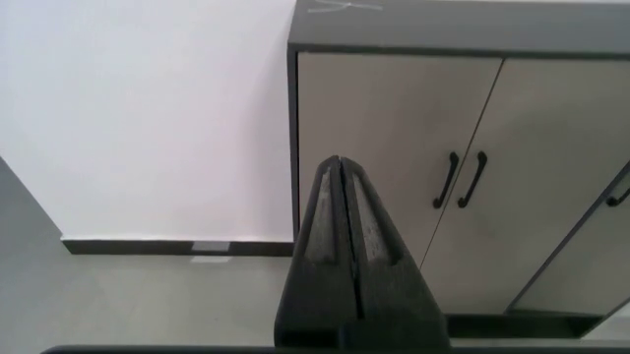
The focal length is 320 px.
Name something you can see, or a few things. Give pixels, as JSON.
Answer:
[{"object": "handles", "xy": [448, 181]}]

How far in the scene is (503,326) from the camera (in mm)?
533
